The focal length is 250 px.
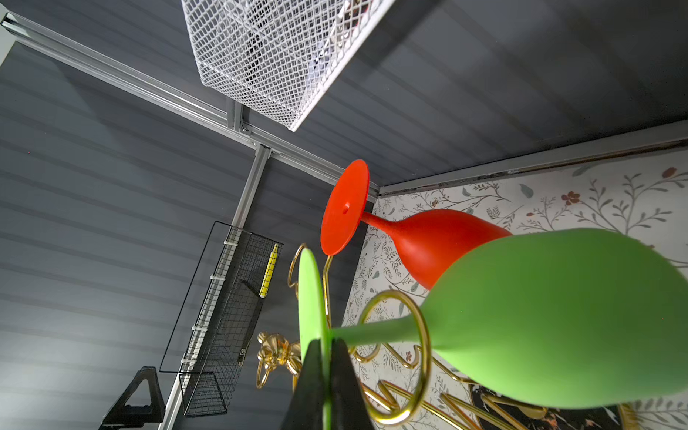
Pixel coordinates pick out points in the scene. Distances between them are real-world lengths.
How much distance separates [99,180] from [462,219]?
76.1cm

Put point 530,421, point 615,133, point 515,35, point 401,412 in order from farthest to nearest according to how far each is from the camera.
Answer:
point 615,133 → point 530,421 → point 515,35 → point 401,412

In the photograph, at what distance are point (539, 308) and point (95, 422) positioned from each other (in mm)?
888

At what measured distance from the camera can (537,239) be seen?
5.12 inches

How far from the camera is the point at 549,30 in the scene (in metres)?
0.25

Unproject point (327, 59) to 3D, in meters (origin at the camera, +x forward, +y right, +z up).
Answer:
(0.198, -0.014, 0.117)

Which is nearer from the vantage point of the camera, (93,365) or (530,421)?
(530,421)

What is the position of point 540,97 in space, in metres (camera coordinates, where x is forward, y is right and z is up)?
(0.321, 0.242, 0.136)

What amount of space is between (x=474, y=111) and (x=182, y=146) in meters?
0.67

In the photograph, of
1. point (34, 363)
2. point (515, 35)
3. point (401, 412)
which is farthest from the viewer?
point (34, 363)

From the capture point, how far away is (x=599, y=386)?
104 millimetres

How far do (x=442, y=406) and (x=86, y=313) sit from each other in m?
0.76

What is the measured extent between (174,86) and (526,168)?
0.76 metres

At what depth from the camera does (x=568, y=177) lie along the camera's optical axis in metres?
0.35

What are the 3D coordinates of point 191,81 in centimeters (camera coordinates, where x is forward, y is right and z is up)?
(53.6, -34.6, 28.2)

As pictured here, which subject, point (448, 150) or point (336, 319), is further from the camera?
point (336, 319)

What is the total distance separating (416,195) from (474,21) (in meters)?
0.40

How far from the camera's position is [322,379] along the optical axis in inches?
2.89

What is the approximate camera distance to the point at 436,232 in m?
0.22

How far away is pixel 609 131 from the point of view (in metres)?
0.34

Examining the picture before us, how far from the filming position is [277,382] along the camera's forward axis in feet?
2.37

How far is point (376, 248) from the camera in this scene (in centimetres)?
70.7

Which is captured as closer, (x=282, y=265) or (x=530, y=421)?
(x=530, y=421)
